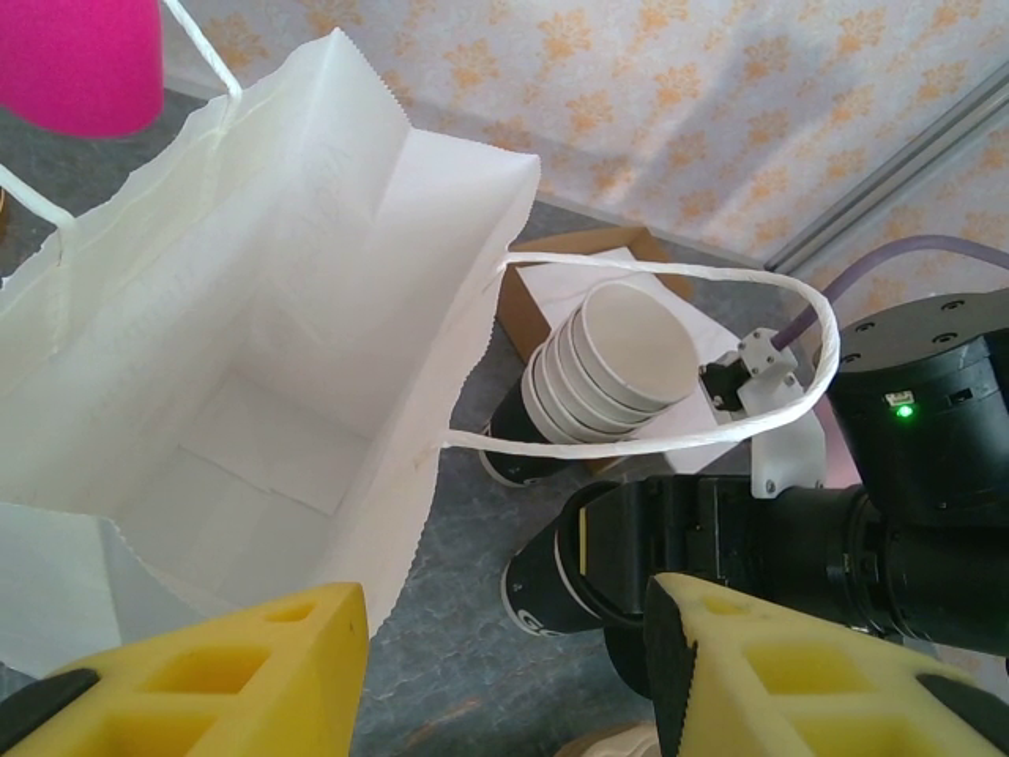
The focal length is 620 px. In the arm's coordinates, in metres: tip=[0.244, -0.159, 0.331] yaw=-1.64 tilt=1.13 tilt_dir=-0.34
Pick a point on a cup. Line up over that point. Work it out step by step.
Cup: pixel (568, 592)
Where the gripper would land: (215, 750)
Gap right in the picture ~ 0.165 m
Gap up in the picture ~ 0.082 m
Picture right, in the arm's axes = (cos(yaw), sin(yaw)) = (cos(-1.64), sin(-1.64)) = (-0.069, -0.998)
Picture up, in the arm's axes = (-sin(yaw), cos(yaw)) = (0.998, -0.069)
Move = gap right * picture right + gap up * picture up = 0.165 * (-0.069, -0.998) + 0.082 * (0.998, -0.069) = (0.070, -0.170) m
New position = tip + move = (0.244, -0.159) + (0.070, -0.170) = (0.314, -0.329) m
Length of the move = sqrt(0.070**2 + (-0.170)**2) = 0.184 m
Lined up before moving (within 0.02 m)? 0.184 >= 0.02, so no
